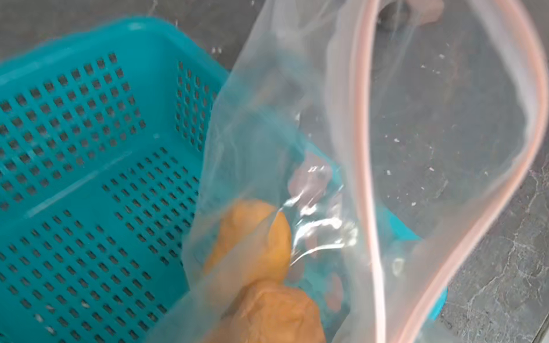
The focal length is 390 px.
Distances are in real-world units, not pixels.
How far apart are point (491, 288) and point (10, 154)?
449mm

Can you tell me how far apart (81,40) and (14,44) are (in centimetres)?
18.3

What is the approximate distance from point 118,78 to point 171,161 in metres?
0.083

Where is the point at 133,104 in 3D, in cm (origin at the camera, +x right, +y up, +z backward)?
(-12.3, 5.6, -41.9)

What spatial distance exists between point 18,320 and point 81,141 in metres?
0.145

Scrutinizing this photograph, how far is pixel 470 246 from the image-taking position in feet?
0.198

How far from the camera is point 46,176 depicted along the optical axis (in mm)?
391

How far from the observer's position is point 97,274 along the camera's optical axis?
1.200 ft

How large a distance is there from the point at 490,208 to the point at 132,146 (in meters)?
0.411

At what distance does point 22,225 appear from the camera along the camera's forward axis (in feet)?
1.273

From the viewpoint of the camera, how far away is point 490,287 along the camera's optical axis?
1.218 feet

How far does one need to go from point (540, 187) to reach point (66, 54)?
523 millimetres

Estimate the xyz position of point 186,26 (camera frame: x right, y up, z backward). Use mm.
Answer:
(-100, 167, -556)

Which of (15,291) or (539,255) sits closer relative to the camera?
(15,291)

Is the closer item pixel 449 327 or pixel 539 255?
pixel 449 327

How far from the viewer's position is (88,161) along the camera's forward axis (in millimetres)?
412

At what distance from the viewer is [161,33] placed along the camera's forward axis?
15.17 inches

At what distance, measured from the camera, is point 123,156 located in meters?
0.432

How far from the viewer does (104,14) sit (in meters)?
0.553

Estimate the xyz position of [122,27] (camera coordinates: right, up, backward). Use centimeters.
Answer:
(-12.0, 11.1, -38.5)
